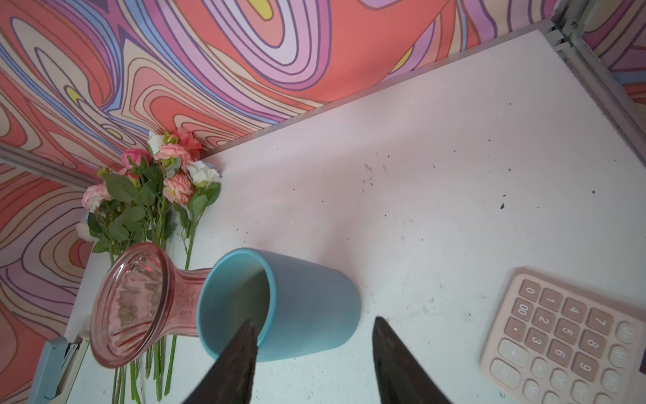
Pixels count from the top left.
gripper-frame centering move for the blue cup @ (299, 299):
11 millimeters left / 52 millimeters down
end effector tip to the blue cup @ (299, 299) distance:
81 millimeters
